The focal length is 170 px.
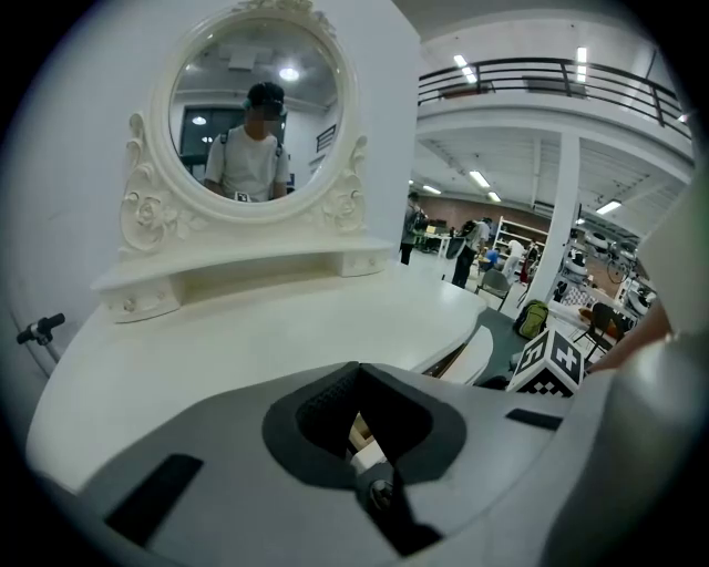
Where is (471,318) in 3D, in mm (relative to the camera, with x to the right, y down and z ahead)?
(253, 83, 322)

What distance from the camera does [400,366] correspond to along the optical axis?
0.204m

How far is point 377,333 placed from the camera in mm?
263

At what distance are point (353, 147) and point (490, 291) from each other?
106.45 inches

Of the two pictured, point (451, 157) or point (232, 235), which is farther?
point (451, 157)

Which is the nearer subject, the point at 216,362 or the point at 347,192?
the point at 216,362

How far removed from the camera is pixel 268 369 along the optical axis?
0.584ft

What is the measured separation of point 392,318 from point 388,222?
51.8cm

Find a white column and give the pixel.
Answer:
(563, 210)

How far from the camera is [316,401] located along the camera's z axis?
0.198 feet

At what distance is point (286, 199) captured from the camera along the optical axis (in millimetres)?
380

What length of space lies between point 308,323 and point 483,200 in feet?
19.392

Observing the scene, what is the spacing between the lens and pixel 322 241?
1.407 ft

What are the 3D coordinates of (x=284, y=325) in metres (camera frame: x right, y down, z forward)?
(-0.120, 0.072, 0.257)

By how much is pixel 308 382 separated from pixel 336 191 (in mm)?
495

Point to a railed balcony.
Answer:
(531, 76)

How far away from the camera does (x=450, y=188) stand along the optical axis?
13.753 ft

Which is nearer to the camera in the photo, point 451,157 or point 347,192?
point 347,192

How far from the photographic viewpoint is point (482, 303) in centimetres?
39.4
